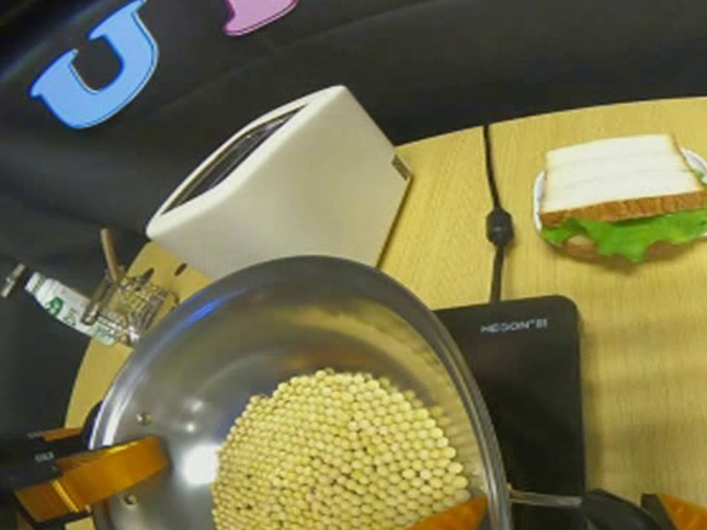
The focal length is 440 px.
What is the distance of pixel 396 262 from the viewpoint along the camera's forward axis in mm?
343

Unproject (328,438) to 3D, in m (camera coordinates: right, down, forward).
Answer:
(-0.019, 0.093, 0.201)

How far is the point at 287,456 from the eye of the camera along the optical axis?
0.682 ft

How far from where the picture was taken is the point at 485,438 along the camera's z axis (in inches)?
4.22

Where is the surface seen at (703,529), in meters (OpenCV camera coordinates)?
(0.081, 0.076, 0.061)

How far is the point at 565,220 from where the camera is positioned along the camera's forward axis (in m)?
0.241

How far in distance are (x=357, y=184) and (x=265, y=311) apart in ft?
0.516

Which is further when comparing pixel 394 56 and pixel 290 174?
pixel 394 56

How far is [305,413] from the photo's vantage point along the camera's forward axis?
22.0cm

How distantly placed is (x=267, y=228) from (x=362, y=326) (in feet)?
0.385

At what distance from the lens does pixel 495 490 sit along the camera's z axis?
0.097m

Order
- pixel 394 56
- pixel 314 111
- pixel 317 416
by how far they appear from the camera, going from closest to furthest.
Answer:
pixel 317 416 → pixel 314 111 → pixel 394 56

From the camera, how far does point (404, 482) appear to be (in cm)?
16.3

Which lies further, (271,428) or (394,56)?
(394,56)

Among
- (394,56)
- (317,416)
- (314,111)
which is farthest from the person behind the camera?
(394,56)

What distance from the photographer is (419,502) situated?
15.2cm

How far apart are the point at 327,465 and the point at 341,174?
0.229 meters

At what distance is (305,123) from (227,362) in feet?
0.598

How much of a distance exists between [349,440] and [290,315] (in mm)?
79

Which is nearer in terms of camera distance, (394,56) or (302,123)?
(302,123)

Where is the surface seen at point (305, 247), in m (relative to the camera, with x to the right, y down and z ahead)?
(-0.035, -0.015, 0.297)

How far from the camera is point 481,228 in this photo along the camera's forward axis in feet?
1.024

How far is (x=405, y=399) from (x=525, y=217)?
18.3cm
